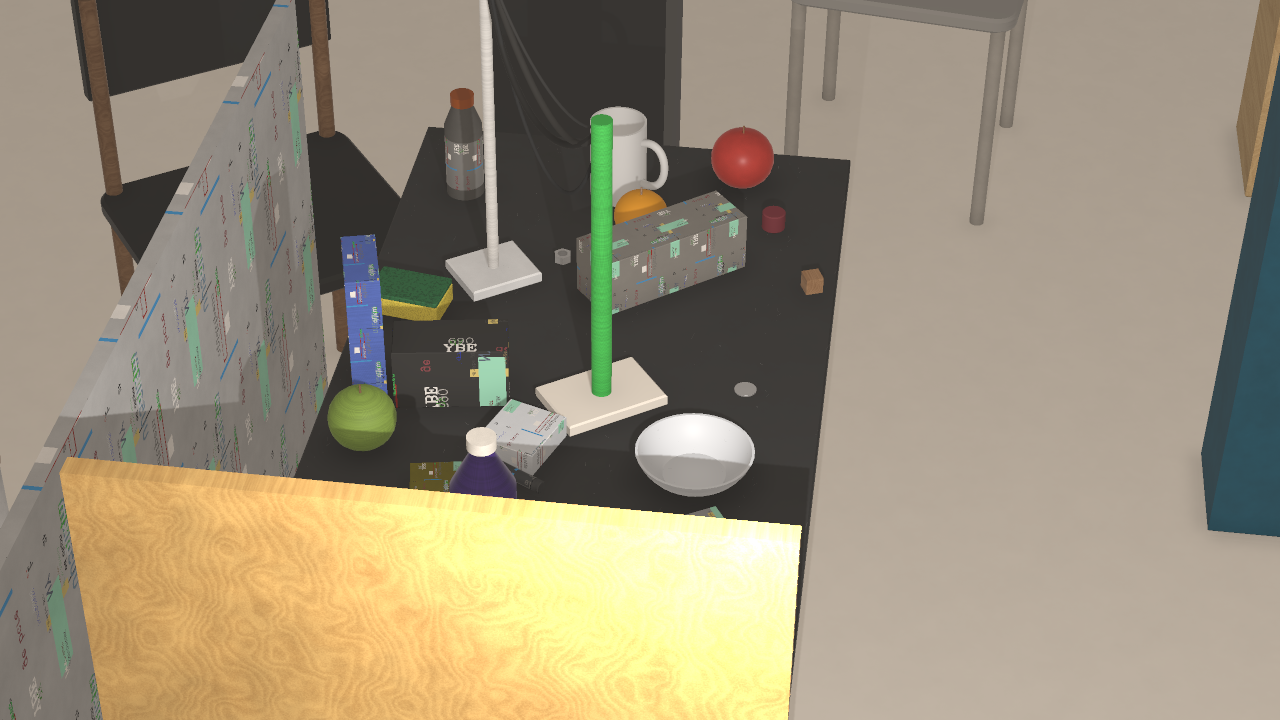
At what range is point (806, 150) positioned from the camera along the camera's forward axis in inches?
194.44

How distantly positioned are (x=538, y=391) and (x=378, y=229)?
1.214 metres

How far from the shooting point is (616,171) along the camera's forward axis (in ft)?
9.907

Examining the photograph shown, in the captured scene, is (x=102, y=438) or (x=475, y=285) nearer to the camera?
(x=102, y=438)

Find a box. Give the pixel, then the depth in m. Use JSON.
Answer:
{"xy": [527, 435], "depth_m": 2.638}

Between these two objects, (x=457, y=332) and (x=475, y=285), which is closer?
(x=457, y=332)

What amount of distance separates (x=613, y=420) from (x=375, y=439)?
0.271m

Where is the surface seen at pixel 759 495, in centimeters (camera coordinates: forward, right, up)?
(260.4, 13.0, -14.7)

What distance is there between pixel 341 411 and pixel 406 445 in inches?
3.57

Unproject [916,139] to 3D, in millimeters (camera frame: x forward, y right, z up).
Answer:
(4977, 574, 458)

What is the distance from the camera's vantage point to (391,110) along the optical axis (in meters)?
5.047

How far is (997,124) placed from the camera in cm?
502.8

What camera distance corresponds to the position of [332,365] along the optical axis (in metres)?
4.341

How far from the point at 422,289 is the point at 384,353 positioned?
0.191 meters

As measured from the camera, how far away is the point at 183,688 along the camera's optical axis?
79.50 inches

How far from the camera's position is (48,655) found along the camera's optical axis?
238.9 centimetres

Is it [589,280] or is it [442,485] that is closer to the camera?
[442,485]

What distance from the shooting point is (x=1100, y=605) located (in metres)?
3.857
